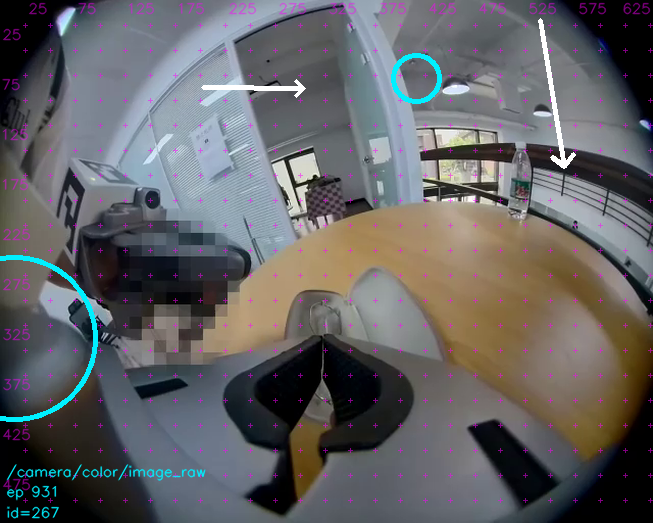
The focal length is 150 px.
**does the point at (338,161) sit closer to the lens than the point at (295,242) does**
no

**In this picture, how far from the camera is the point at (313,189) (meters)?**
I'd say 2.48 m.

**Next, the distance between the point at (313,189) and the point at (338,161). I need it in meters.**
Just about 1.48 m.

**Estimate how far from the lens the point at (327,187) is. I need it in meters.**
Around 2.42 m.

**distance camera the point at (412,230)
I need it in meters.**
The point at (412,230) sits about 0.38 m away.

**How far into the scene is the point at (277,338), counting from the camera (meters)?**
Looks like 0.21 m.

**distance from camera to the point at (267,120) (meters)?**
Looks like 2.62 m.

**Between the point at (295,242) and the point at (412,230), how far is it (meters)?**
Roughly 0.39 m in a straight line.

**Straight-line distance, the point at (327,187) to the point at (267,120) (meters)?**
Just about 2.32 m.

